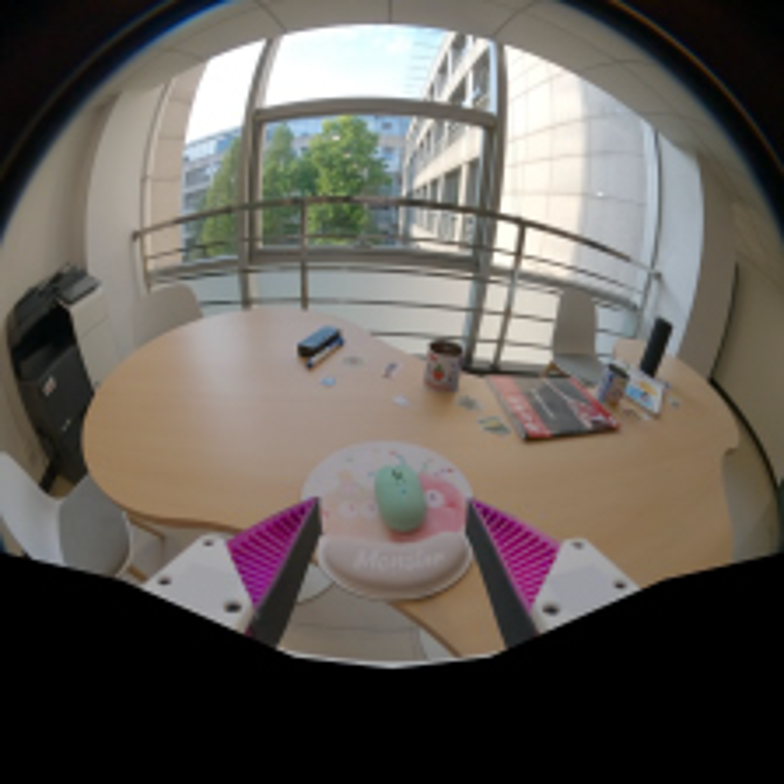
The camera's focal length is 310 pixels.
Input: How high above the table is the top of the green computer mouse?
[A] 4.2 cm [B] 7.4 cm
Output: [A]
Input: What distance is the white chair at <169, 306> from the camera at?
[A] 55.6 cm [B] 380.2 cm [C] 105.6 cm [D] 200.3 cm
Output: [C]
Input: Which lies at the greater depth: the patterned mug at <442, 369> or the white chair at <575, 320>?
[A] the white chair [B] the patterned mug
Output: [A]
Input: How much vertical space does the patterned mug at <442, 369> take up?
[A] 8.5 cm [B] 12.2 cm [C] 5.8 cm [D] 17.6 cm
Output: [A]
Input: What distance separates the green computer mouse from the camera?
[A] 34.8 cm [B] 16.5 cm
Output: [A]
